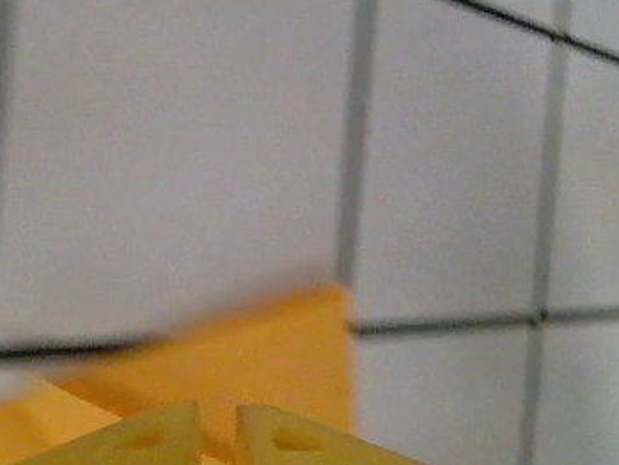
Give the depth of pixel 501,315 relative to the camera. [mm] 248
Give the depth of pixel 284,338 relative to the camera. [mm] 181
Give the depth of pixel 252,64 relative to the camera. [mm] 166
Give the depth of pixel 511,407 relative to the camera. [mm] 258
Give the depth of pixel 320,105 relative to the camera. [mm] 183
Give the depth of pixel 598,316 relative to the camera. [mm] 296
